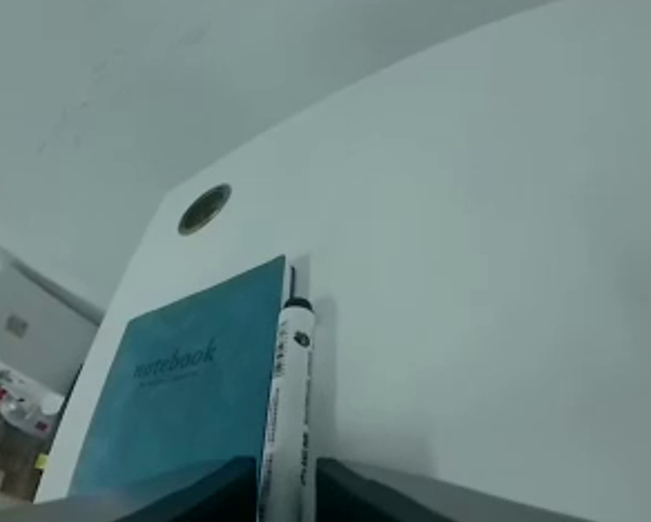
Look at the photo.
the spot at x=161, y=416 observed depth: 14.7 centimetres.
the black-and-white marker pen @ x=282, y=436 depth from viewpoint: 12.0 centimetres.
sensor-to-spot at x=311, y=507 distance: 10.7 centimetres.
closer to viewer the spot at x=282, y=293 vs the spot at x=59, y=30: The spot at x=282, y=293.
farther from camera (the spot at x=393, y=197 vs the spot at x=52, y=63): The spot at x=52, y=63.
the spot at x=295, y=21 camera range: 44.4 centimetres.
